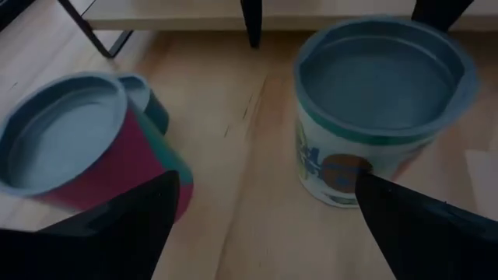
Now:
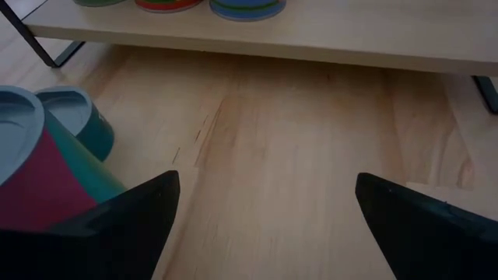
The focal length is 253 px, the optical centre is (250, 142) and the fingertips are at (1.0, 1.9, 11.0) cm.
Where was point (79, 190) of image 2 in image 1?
[155, 160]
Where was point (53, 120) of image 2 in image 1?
[131, 99]
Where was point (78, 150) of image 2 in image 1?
[151, 125]
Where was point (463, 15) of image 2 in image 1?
out of view
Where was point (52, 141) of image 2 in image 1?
[134, 117]
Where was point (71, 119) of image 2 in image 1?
[138, 99]
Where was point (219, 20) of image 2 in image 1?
out of view
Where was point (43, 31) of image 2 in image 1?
[99, 24]
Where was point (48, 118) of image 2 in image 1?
[128, 98]
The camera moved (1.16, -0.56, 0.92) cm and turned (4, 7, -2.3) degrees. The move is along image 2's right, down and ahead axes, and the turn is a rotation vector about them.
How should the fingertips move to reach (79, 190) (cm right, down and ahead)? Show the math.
In image 1: (155, 160)
Lens distortion: small
With the camera's turn undone = (155, 160) rotated by (-4, -7, 2.3) degrees = (116, 175)
Parallax in x = 116 - 79 = 37 px
Pixels from centre = 116 - 250 = -134 px
Depth = (focal length × move right - pixels from centre × move ahead) / parallax = (253 × 1.16 - (-134) × 0.92) / 37 = (293.48 - (-123.28)) / 37 = 416.76 / 37 = 11.3 cm
Right of the camera ≈ -7.8 cm
Down from the camera ≈ 2.2 cm
From the fingertips = (right, down, depth) - fingertips = (-7.8, 2.2, 11.3) - (1.0, 1.9, 11.0) = (-8.8, 0.3, 0.3) cm
Between the fingers? no
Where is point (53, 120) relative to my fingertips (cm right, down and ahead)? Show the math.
In image 1: (131, 99)
Lens distortion: small
With the camera's turn undone = (131, 99) rotated by (-4, -7, 2.3) degrees = (94, 109)
Parallax in x = 94 - 53 = 41 px
Pixels from centre = 94 - 250 = -156 px
Depth = (focal length × move right - pixels from centre × move ahead) / parallax = (253 × 1.16 - (-156) × 0.92) / 41 = (293.48 - (-143.52)) / 41 = 437 / 41 = 10.7 cm
Right of the camera ≈ -8.5 cm
Down from the camera ≈ -0.9 cm
From the fingertips = (right, down, depth) - fingertips = (-8.5, -0.9, 10.7) - (1.0, 1.9, 11.0) = (-9.5, -2.8, -0.3) cm
Between the fingers? no
